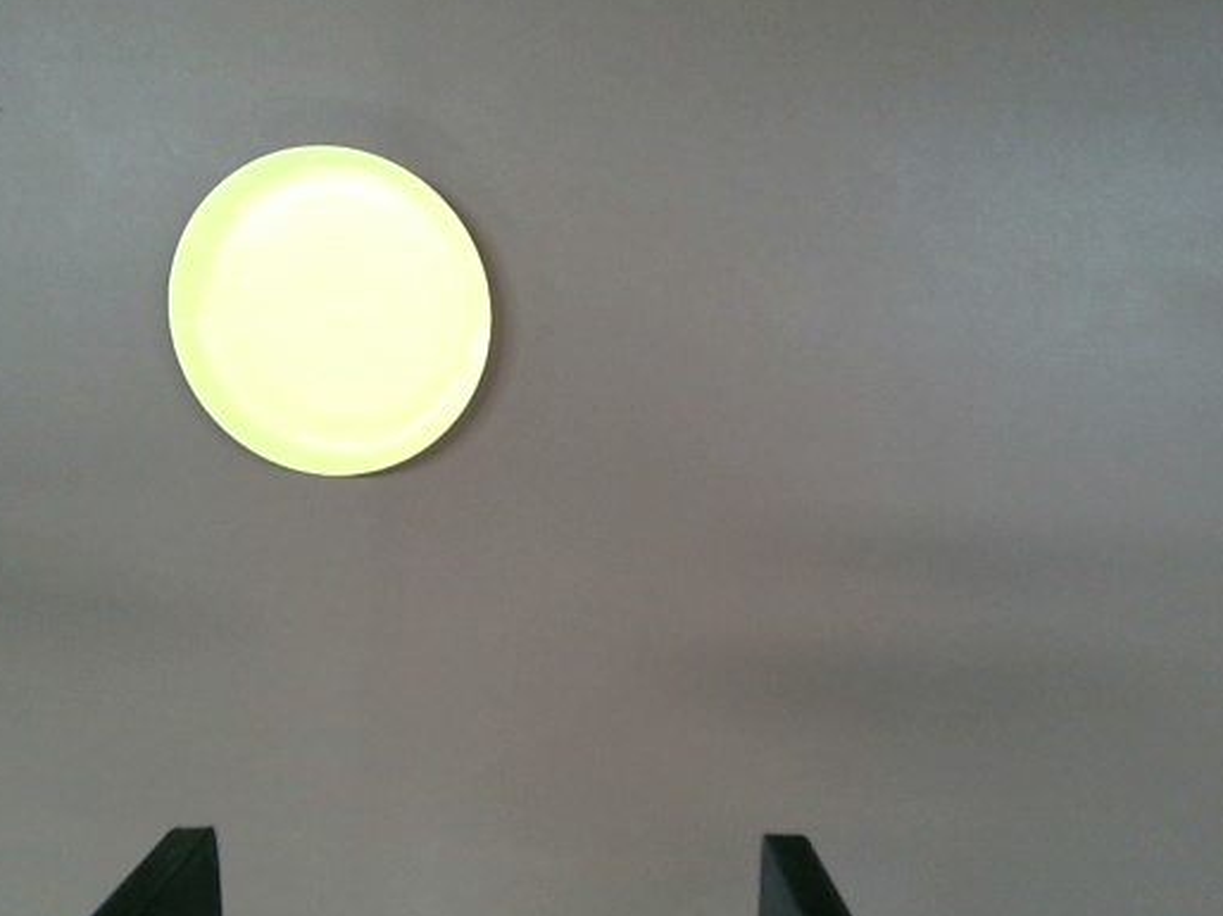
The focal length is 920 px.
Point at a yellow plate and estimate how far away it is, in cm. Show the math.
Position in the image: (329, 298)
Endpoints: (329, 148), (329, 474)
Size in the image = 474 - 148 = 326 px
Actual size ≈ 18.4 cm
Depth = focal length · actual size / size in the image = 920 · 18.4 / 326 = 51.9 cm
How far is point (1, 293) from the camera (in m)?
0.539
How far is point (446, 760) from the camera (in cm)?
60.6
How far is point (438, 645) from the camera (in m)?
0.588
